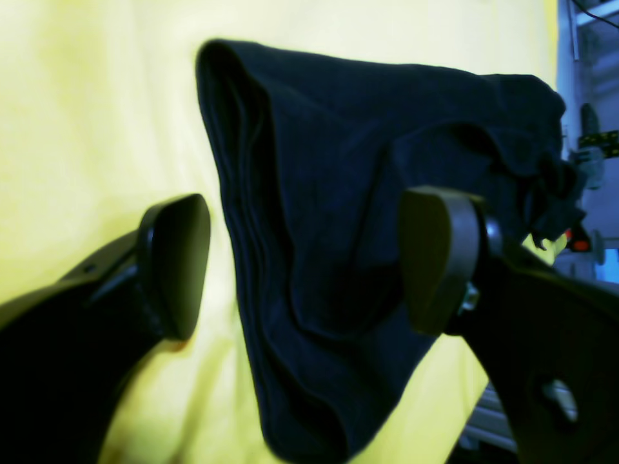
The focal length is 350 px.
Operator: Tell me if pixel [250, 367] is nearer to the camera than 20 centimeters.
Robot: yes
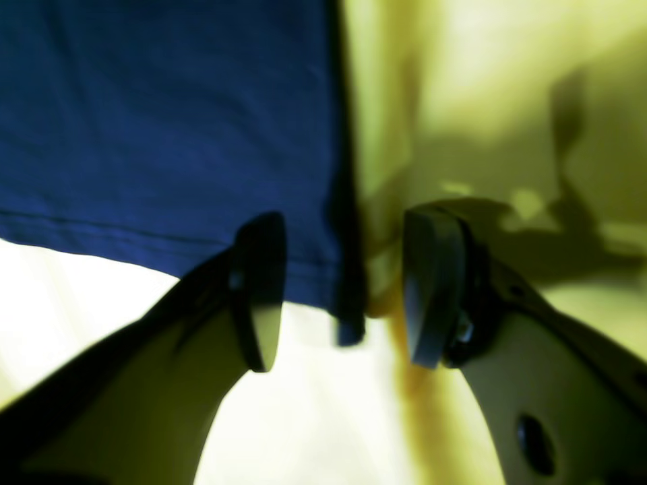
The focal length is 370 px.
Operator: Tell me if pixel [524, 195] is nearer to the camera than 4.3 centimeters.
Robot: no
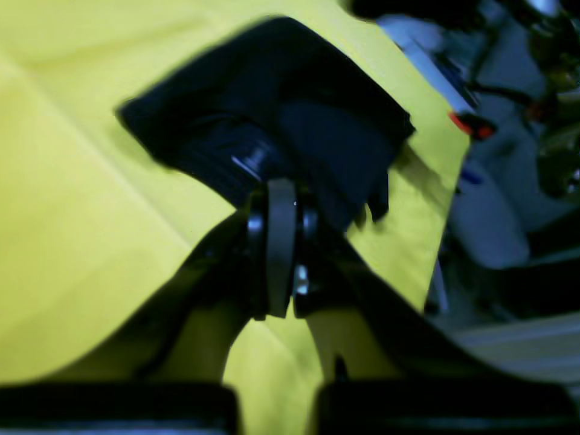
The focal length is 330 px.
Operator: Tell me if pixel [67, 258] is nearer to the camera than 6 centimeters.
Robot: no
